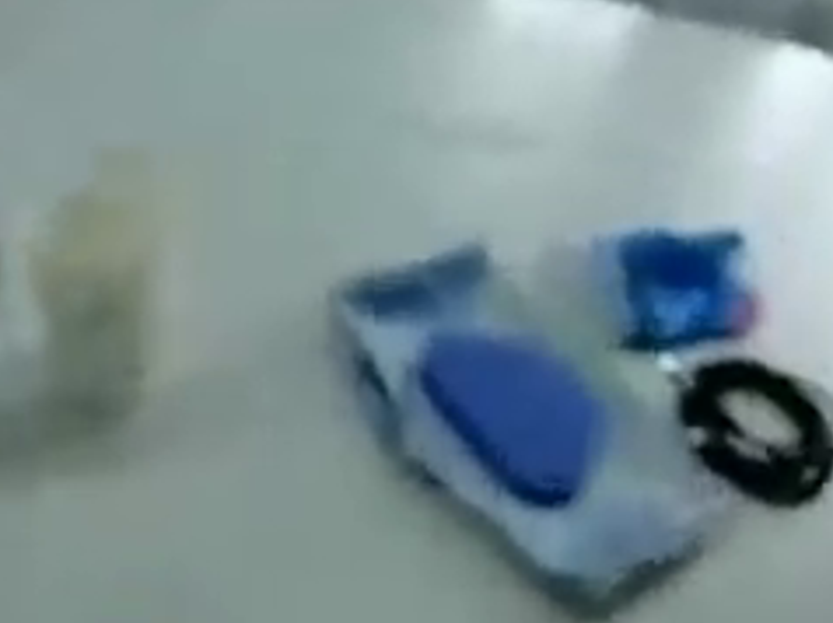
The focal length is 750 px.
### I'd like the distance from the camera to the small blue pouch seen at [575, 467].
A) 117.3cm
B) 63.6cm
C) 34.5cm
C)

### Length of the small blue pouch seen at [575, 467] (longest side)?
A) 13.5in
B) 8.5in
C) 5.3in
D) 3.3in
B)

